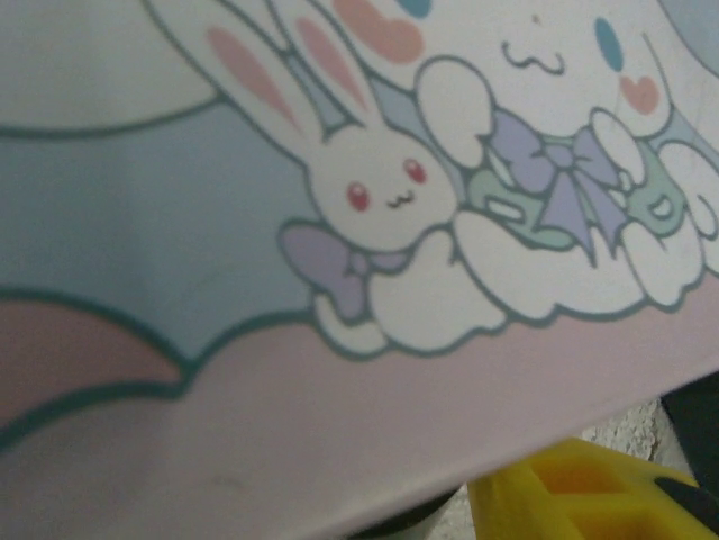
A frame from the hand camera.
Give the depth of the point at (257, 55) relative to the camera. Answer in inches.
2.2in
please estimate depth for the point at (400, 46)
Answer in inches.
2.6in
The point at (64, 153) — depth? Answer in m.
0.044m
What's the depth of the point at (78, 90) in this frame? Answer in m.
0.045m
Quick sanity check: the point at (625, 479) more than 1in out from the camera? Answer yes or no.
yes
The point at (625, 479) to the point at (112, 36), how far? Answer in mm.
86mm
